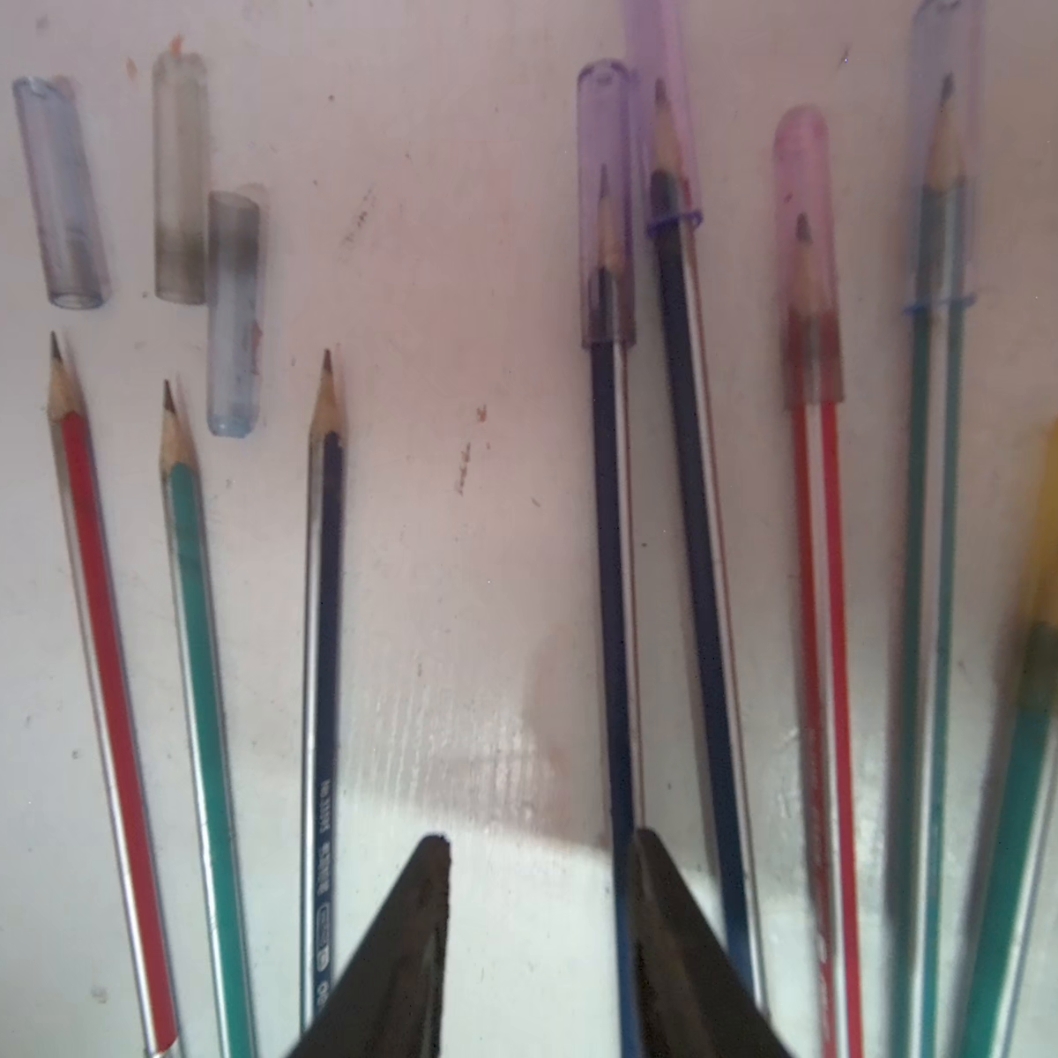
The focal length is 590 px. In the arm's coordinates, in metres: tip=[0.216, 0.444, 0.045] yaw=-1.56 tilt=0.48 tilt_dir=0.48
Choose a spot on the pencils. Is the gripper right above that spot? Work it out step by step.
Pencils: at (200, 595)
Where the gripper would land: (580, 777)
Error right in the image ≈ -0.092 m
Error up in the image ≈ 0.033 m
Image right, in the arm's axes = (cos(yaw), sin(yaw)) = (cos(-1.56), sin(-1.56)) = (0.011, -1.000)
Image up, in the arm's axes = (-sin(yaw), cos(yaw)) = (1.000, 0.011)
Move = error right · image right + error up · image up = -0.092 · (0.011, -1.000) + 0.033 · (1.000, 0.011) = (0.032, 0.092) m
Goal = tip + move = (0.216, 0.444) + (0.032, 0.092) = (0.248, 0.536) m
Distance to move = √(0.032² + 0.092²) = 0.097 m
Lined up (within 0.02 m)? 0.097 ≥ 0.02, so no
